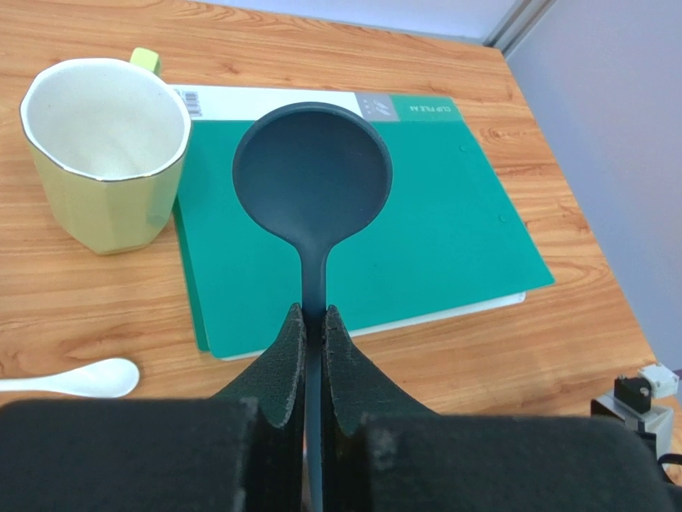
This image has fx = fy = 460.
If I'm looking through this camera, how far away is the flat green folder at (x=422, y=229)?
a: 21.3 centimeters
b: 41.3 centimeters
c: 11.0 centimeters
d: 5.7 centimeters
b

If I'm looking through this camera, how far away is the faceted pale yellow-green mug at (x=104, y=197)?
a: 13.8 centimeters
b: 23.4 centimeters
b

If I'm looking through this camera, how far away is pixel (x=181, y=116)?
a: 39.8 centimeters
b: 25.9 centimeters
b

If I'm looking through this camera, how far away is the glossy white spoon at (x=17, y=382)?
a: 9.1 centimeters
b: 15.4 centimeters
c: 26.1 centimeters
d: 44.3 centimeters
c

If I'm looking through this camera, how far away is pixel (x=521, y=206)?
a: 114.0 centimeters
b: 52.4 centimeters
b

